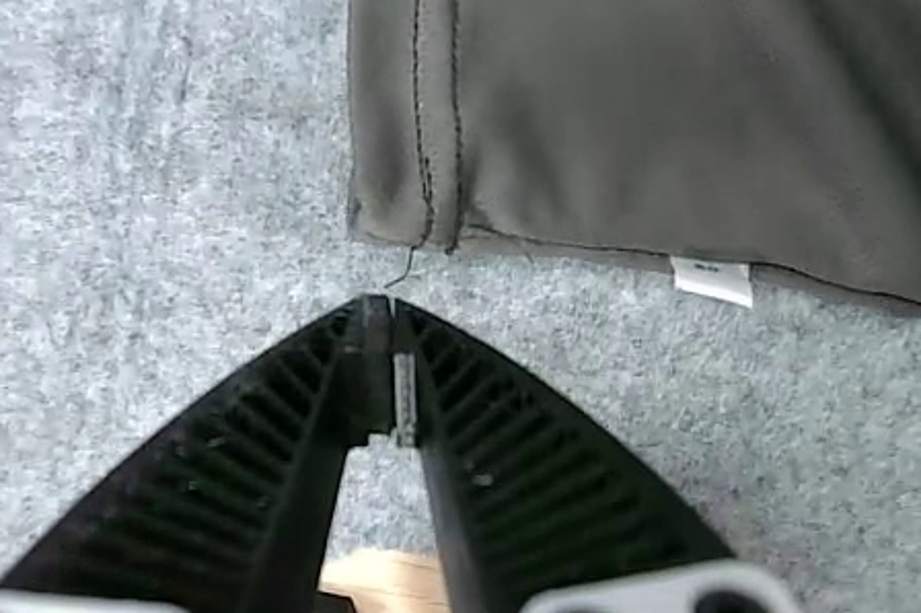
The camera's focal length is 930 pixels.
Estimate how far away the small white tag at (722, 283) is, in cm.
19.3
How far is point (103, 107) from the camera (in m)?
0.181
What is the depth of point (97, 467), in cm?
20.6
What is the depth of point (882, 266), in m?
0.191
